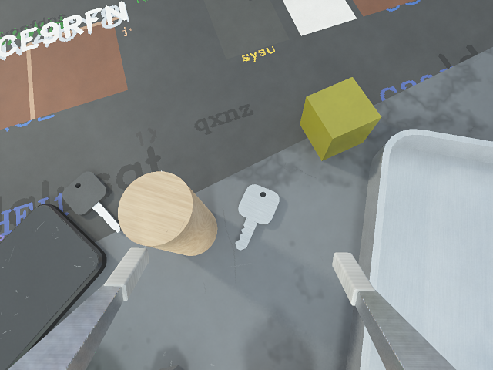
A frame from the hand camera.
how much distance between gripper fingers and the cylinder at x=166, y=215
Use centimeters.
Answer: It's 3.9 cm.
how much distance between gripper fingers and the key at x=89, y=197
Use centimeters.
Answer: It's 13.4 cm.
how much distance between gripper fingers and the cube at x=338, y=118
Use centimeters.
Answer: It's 10.4 cm.
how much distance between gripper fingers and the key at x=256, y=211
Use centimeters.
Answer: It's 6.2 cm.
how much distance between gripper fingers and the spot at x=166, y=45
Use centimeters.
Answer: It's 20.7 cm.
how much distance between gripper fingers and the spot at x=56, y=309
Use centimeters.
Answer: It's 13.1 cm.
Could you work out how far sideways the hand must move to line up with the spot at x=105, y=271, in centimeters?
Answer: It comes to 9.1 cm to the left.
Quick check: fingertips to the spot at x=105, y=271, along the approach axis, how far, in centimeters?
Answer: Roughly 4.6 cm ahead of the tips.
